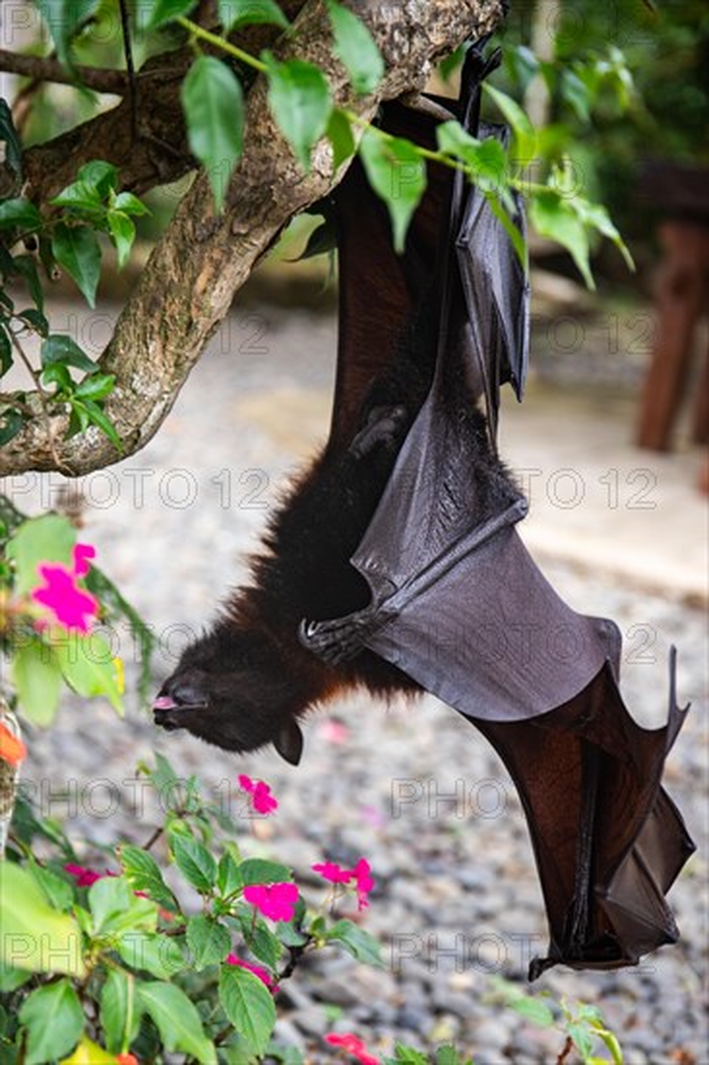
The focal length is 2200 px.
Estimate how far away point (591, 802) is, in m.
1.526
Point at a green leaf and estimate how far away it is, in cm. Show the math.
Pixel: (214, 121)
Endpoints: (208, 57), (219, 210)
Span in pixels = √((219 − 208)² + (210 − 57)²) = 153 px
Physical span ≈ 6.8 cm
Depth = focal length × physical span / span in pixels = 2200 × 6.8 / 153 = 97.8 cm
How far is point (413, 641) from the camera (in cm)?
141.7
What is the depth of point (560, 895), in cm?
154.3
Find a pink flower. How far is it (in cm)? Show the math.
Pixel: (64, 599)
Endpoints: (39, 566), (90, 626)
Span in pixels = √((90 − 39)² + (626 − 566)²) = 79 px
Physical span ≈ 3.7 cm
Depth = focal length × physical span / span in pixels = 2200 × 3.7 / 79 = 103.0 cm
